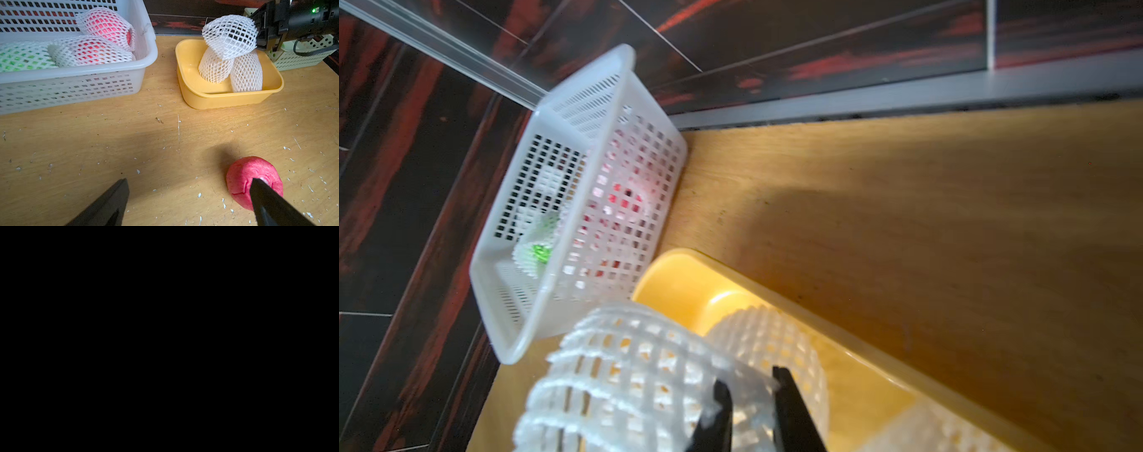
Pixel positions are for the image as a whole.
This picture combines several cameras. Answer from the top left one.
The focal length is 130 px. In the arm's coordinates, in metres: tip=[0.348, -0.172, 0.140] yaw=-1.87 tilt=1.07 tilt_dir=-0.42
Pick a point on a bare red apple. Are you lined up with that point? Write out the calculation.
Bare red apple: at (243, 174)
Spot straight below the gripper: (169, 195)
Error right in the picture ≈ 0.093 m
Error up in the picture ≈ 0.019 m
Picture right, in the arm's axes = (cos(yaw), sin(yaw)) = (cos(-1.87), sin(-1.87)) = (-0.295, -0.956)
Picture up, in the arm's axes = (-sin(yaw), cos(yaw)) = (0.956, -0.295)
Move = error right × picture right + error up × picture up = 0.093 × (-0.295, -0.956) + 0.019 × (0.956, -0.295) = (-0.009, -0.095) m
Target = tip + move = (0.348, -0.172) + (-0.009, -0.095) = (0.339, -0.267) m
Distance to move = √((-0.009)² + (-0.095)²) = 0.095 m
Lined up (within 0.02 m)? 0.095 ≥ 0.02, so no
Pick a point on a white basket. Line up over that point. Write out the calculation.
White basket: at (78, 72)
Spot straight below the gripper: (169, 195)
Error right in the picture ≈ -0.130 m
Error up in the picture ≈ 0.116 m
Picture right, in the arm's axes = (cos(yaw), sin(yaw)) = (cos(-1.87), sin(-1.87)) = (-0.295, -0.956)
Picture up, in the arm's axes = (-sin(yaw), cos(yaw)) = (0.956, -0.295)
Move = error right × picture right + error up × picture up = -0.130 × (-0.295, -0.956) + 0.116 × (0.956, -0.295) = (0.149, 0.090) m
Target = tip + move = (0.348, -0.172) + (0.149, 0.090) = (0.497, -0.082) m
Distance to move = √(0.149² + 0.090²) = 0.174 m
Lined up before moving (within 0.02 m)? 0.174 ≥ 0.02, so no
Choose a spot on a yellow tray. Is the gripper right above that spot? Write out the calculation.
Yellow tray: at (197, 96)
Spot straight below the gripper: (169, 195)
Error right in the picture ≈ 0.036 m
Error up in the picture ≈ 0.145 m
Picture right, in the arm's axes = (cos(yaw), sin(yaw)) = (cos(-1.87), sin(-1.87)) = (-0.295, -0.956)
Picture up, in the arm's axes = (-sin(yaw), cos(yaw)) = (0.956, -0.295)
Move = error right × picture right + error up × picture up = 0.036 × (-0.295, -0.956) + 0.145 × (0.956, -0.295) = (0.128, -0.077) m
Target = tip + move = (0.348, -0.172) + (0.128, -0.077) = (0.476, -0.249) m
Distance to move = √(0.128² + (-0.077)²) = 0.149 m
Lined up (within 0.02 m)? 0.149 ≥ 0.02, so no
